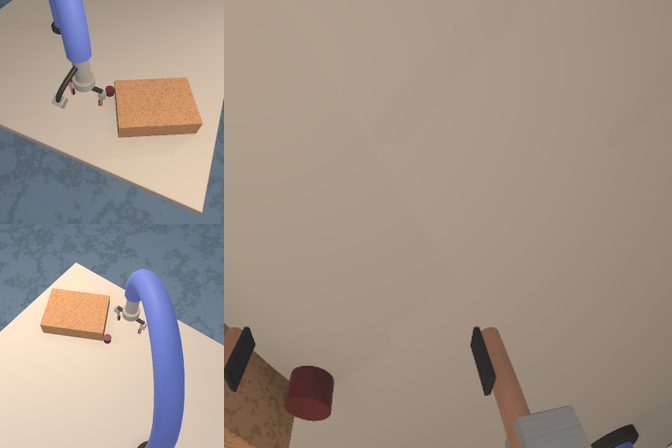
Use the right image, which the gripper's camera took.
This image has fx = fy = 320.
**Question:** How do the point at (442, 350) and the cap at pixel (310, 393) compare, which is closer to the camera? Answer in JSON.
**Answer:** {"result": "cap at pixel (310, 393)"}

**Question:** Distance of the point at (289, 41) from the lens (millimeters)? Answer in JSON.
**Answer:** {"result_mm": 96}

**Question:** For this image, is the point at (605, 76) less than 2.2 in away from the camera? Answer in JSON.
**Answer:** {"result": false}

